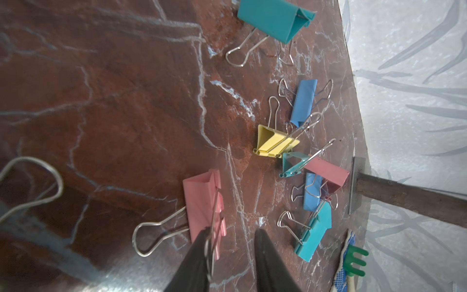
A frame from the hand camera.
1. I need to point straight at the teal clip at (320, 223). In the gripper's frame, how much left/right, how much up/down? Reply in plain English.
To center the teal clip at (320, 223) on the tool axis, the gripper moves 11.7 cm to the right and 9.9 cm down.
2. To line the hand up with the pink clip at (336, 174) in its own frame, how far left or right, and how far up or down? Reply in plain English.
Move the gripper 13.0 cm to the right and 3.6 cm down.
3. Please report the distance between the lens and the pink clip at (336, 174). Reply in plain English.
20.5 cm or so.
